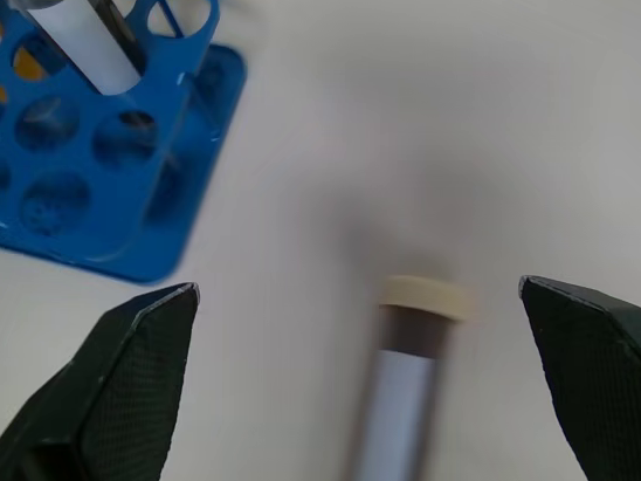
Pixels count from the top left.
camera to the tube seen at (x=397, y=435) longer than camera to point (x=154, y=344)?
yes
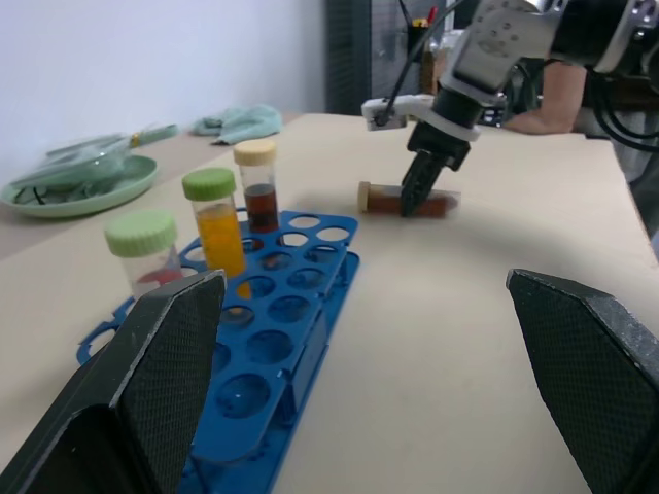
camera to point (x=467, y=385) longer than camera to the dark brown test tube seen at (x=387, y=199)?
no
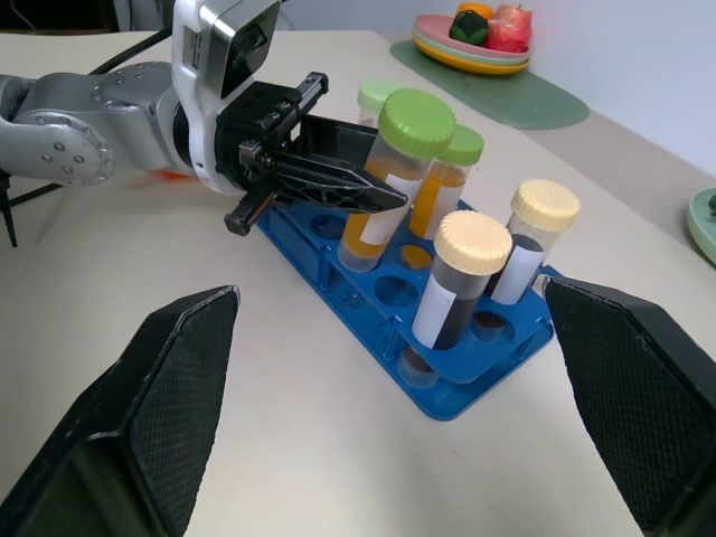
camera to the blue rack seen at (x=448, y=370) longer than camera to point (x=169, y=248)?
no
